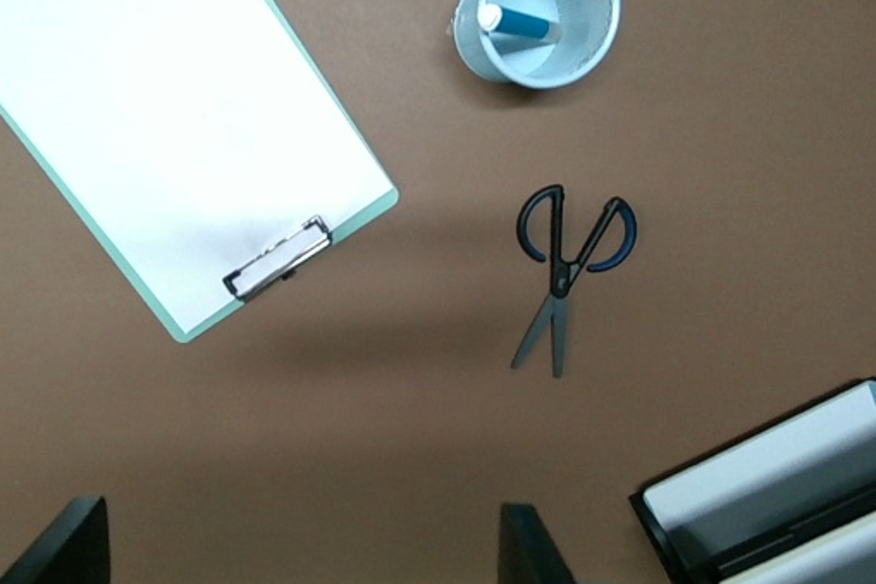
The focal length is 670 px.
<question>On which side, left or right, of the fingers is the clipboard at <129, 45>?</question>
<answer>The clipboard at <129, 45>? left.</answer>
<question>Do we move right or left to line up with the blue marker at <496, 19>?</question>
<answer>The answer is right.</answer>
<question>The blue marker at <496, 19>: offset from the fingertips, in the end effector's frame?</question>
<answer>It's 4.0 inches to the right, 7.4 inches up and 10.6 inches forward in the gripper's frame.</answer>
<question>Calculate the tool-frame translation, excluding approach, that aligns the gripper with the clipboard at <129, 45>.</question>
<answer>The sideways and vertical offset from the gripper's axis to the clipboard at <129, 45> is 6.1 inches to the left and 7.7 inches up.</answer>
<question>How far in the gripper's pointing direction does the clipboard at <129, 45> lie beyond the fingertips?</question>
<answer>14.4 inches along the approach axis.</answer>
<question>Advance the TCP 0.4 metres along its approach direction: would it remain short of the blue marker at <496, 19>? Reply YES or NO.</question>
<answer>NO.</answer>
